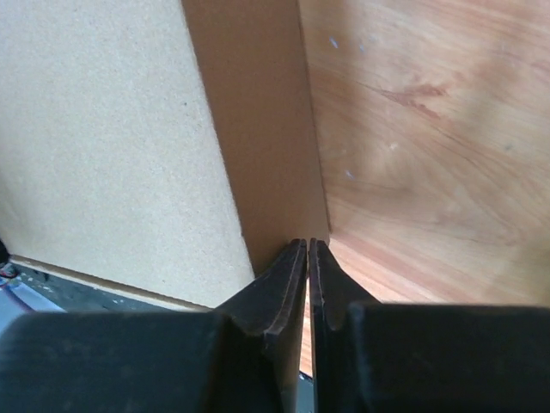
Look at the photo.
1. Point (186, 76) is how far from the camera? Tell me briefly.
Roughly 0.104m from the viewpoint.
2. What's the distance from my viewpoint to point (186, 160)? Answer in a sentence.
Its depth is about 0.119m.
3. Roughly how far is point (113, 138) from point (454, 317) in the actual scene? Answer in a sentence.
It comes to 0.128m.
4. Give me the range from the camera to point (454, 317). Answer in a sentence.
I'd say 0.032m.
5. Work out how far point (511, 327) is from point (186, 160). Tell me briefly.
Around 0.104m, point to point.
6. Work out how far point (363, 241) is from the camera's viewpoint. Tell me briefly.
Roughly 0.175m from the viewpoint.
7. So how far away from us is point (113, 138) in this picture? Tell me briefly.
Estimated at 0.133m.
